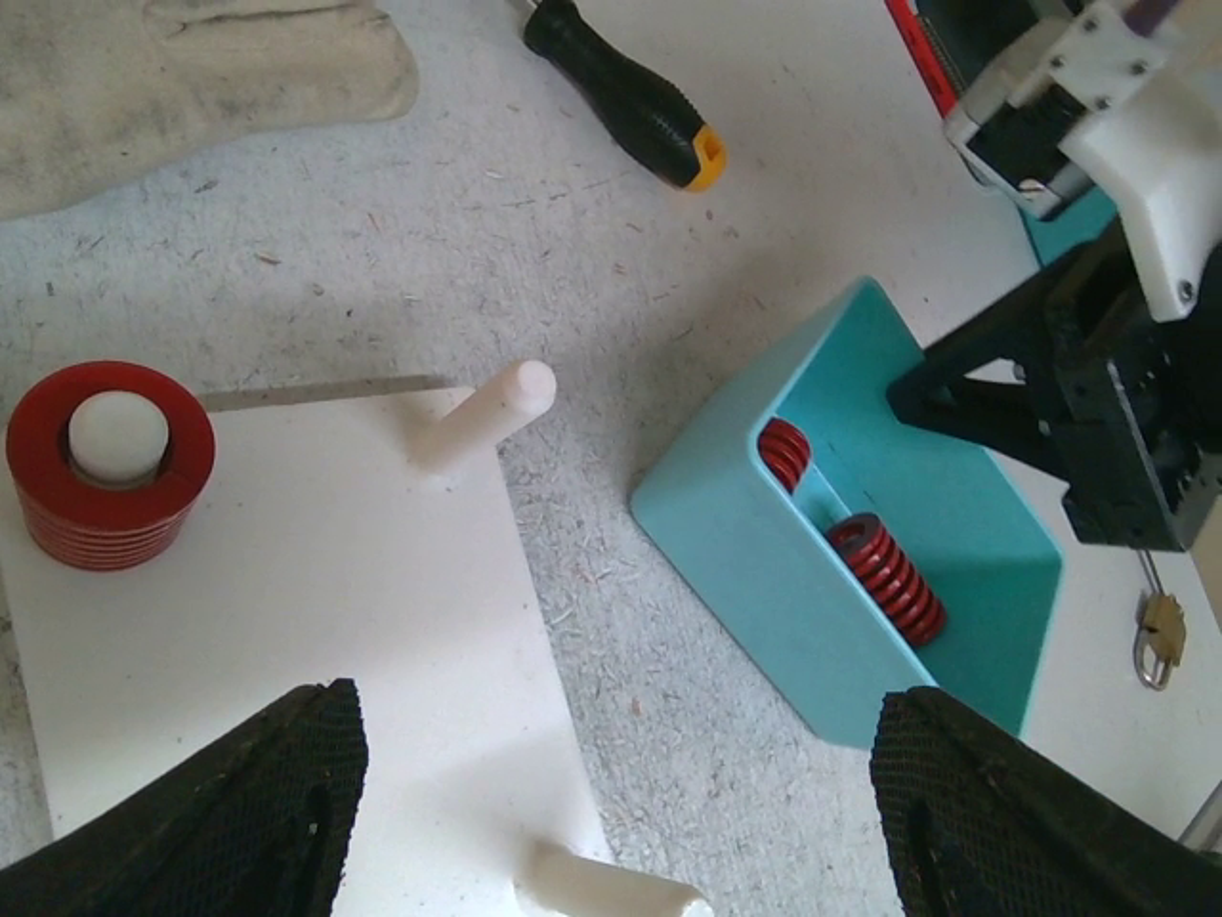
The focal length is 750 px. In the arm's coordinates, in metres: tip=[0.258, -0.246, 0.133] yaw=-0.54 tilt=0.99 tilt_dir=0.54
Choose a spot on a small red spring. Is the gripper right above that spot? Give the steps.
Small red spring: at (860, 539)
Going straight down, the gripper lands at: (345, 748)
Error right in the image ≈ 0.174 m
Error up in the image ≈ 0.077 m
Image right, in the arm's axes = (cos(yaw), sin(yaw)) = (cos(-0.54), sin(-0.54)) = (0.858, -0.514)
Image up, in the arm's axes = (-sin(yaw), cos(yaw)) = (0.514, 0.858)
Move = error right × image right + error up × image up = 0.174 × (0.858, -0.514) + 0.077 × (0.514, 0.858) = (0.189, -0.023) m
Target = tip + move = (0.258, -0.246) + (0.189, -0.023) = (0.447, -0.269) m
Distance to move = √(0.189² + (-0.023)²) = 0.190 m
Lined up (within 0.02 m)? 0.190 ≥ 0.02, so no
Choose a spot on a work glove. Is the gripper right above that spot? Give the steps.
Work glove: at (117, 86)
Going straight down, the gripper lands at: (345, 748)
Error right in the image ≈ -0.084 m
Error up in the image ≈ 0.150 m
Image right, in the arm's axes = (cos(yaw), sin(yaw)) = (cos(-0.54), sin(-0.54)) = (0.858, -0.514)
Image up, in the arm's axes = (-sin(yaw), cos(yaw)) = (0.514, 0.858)
Move = error right × image right + error up × image up = -0.084 × (0.858, -0.514) + 0.150 × (0.514, 0.858) = (0.005, 0.172) m
Target = tip + move = (0.258, -0.246) + (0.005, 0.172) = (0.263, -0.074) m
Distance to move = √(0.005² + 0.172²) = 0.172 m
Lined up (within 0.02 m)? 0.172 ≥ 0.02, so no
